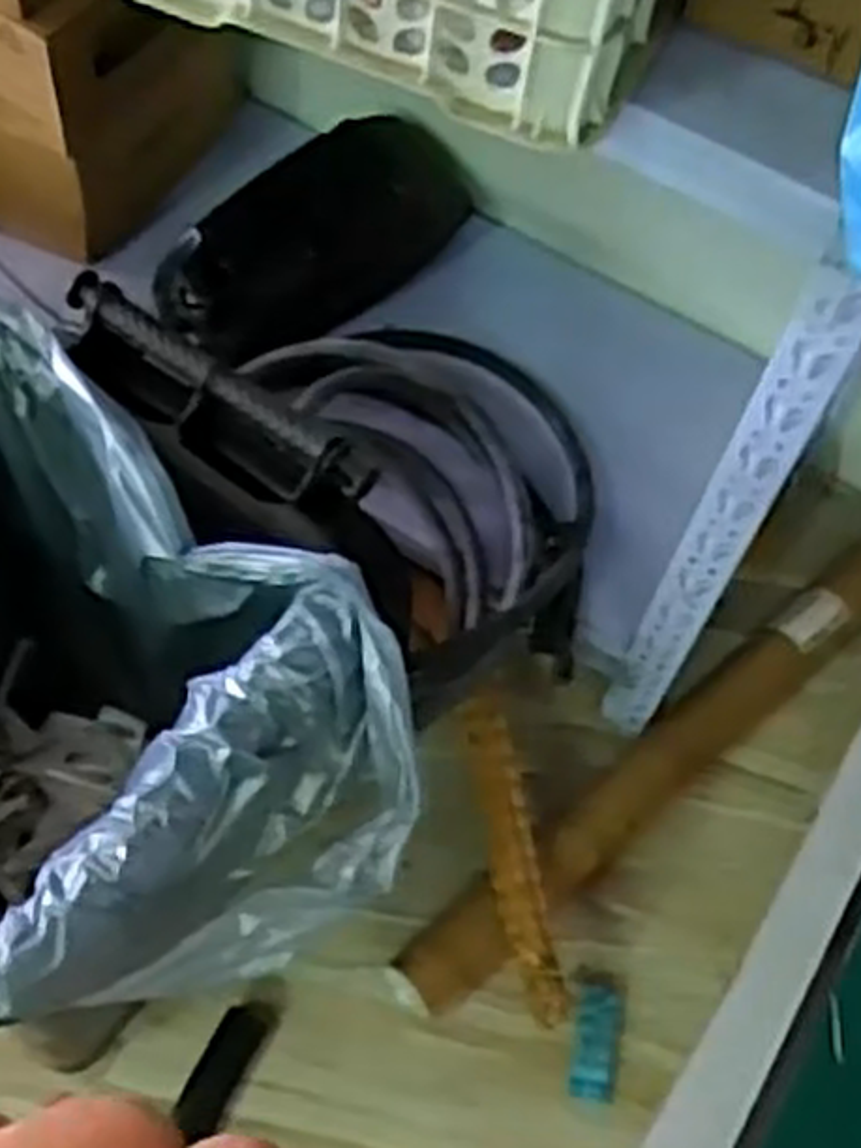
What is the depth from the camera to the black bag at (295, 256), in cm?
150.9
